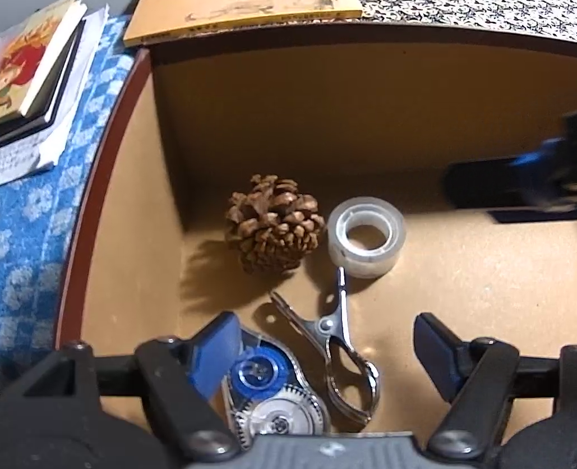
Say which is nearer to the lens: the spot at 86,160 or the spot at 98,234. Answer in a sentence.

The spot at 98,234 is nearer.

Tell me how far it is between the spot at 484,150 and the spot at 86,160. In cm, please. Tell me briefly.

Straight line: 29.3 centimetres.

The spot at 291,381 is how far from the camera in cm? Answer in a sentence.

The depth is 18.4 centimetres.

